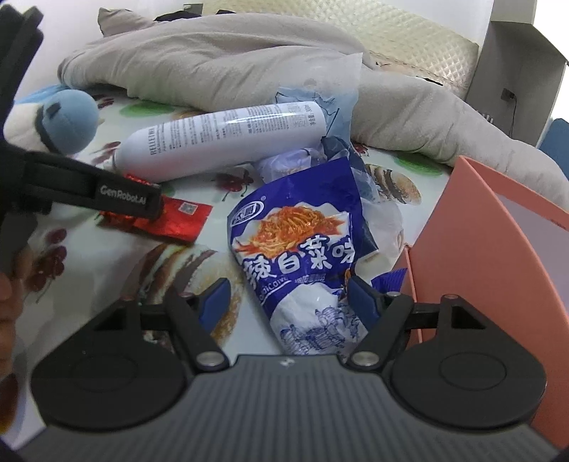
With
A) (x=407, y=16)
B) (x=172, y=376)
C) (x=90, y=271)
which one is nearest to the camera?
(x=172, y=376)

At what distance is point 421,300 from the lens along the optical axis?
0.148 m

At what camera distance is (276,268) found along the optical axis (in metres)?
0.166

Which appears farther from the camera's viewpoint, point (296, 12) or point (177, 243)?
point (296, 12)

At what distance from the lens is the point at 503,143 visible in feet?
1.317

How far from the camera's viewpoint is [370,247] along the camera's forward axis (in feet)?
0.623

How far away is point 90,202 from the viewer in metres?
0.095

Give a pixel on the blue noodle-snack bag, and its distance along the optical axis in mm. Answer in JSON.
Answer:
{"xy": [302, 249], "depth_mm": 174}

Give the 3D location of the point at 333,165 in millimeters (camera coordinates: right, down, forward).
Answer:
(36, -44, 206)

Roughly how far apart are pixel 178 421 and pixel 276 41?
574 mm

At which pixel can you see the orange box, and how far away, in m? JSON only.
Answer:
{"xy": [498, 267], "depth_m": 0.087}

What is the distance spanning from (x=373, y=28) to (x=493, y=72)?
35.07 inches

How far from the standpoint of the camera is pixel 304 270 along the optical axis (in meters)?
0.161

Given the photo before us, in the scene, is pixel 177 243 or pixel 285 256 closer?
pixel 285 256

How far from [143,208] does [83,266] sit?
88 millimetres

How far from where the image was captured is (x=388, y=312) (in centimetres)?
7.9

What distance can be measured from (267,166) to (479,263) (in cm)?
20.2

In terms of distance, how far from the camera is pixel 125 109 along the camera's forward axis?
39.7 cm

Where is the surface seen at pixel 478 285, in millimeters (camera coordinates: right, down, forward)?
(89, 31, 98)
